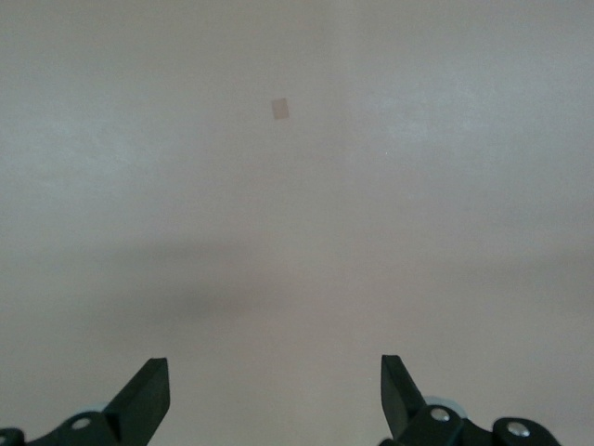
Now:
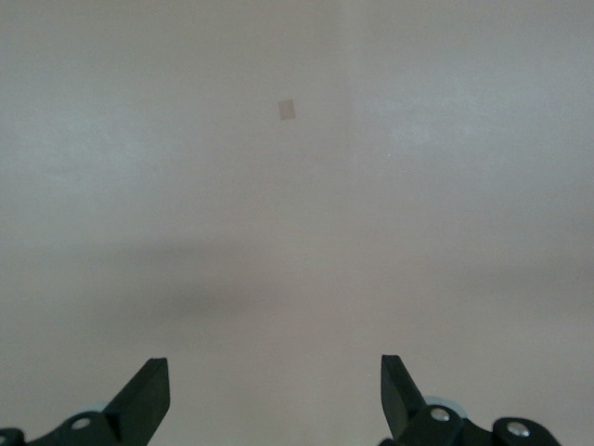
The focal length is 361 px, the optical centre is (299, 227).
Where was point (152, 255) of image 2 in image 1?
[146, 260]
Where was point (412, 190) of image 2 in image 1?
[411, 189]
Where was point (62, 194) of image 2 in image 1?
[52, 200]
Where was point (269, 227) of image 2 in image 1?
[265, 229]
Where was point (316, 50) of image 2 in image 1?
[309, 47]
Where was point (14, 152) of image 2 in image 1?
[1, 159]
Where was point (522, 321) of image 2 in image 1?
[525, 320]
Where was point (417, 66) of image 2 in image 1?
[413, 61]
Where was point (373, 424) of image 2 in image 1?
[374, 424]
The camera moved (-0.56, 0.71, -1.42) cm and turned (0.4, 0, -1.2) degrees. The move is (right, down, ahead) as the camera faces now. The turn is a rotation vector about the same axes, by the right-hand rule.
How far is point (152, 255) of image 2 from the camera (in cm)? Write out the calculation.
In image 1: (146, 260)
Lens distortion: small
Corrected for the turn = (146, 260) rotated by (-0.4, 0, 1.2) degrees = (145, 259)
Shift in x = 145 - 152 = -7 px, too small to triangulate
Estimated depth: about 60.7 cm
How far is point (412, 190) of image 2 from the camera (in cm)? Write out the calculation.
In image 1: (411, 189)
Lens distortion: small
Corrected for the turn = (411, 189) rotated by (-0.4, 0, 1.2) degrees = (412, 194)
Shift in y = 194 - 190 = 4 px, too small to triangulate
Estimated depth: about 58.1 cm
